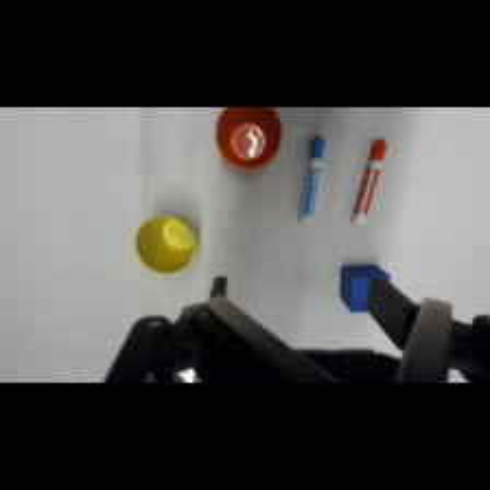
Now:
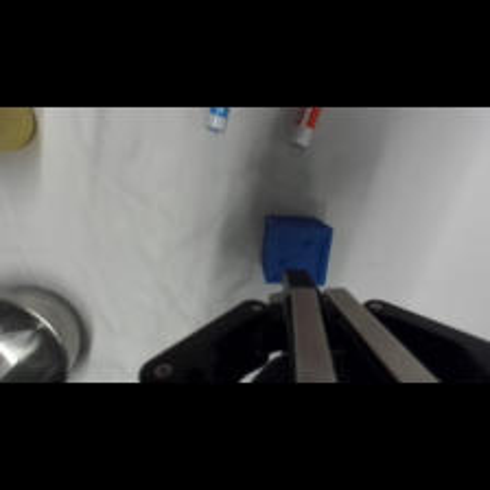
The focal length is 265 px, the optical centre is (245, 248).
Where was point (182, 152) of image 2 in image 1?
[285, 237]
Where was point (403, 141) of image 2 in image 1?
[426, 209]
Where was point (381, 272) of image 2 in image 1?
[425, 294]
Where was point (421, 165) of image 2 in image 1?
[441, 222]
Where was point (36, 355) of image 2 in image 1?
[196, 376]
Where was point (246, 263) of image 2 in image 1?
[330, 299]
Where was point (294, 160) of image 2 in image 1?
[355, 232]
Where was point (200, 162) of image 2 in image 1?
[296, 242]
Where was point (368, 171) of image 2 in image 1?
[405, 231]
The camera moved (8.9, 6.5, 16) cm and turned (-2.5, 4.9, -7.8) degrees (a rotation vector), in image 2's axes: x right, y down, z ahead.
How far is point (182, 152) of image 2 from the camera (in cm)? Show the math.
Match in image 1: (285, 237)
Lens distortion: small
Without the rotation = (285, 237) rotated by (2.5, -4.9, 7.8) degrees = (264, 230)
Parallax in x = 264 - 182 = 82 px
Pixels from centre = 264 - 245 = 19 px
Depth = (focal length * move right - pixels from centre * move ahead) / parallax = (265 * 8.9 - 19 * 16) / 82 = (2358.5 - 304) / 82 = 2054.5 / 82 = 25.1 cm
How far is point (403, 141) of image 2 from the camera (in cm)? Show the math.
Match in image 1: (426, 209)
Lens distortion: small
Without the rotation = (426, 209) rotated by (2.5, -4.9, 7.8) degrees = (400, 222)
Parallax in y = 222 - 141 = 81 px
Pixels from centre = 222 - 248 = -26 px
Depth = (focal length * move down - pixels from centre * move ahead) / parallax = (265 * 6.5 - (-26) * 16) / 81 = (1722.5 - (-416)) / 81 = 2138.5 / 81 = 26.4 cm
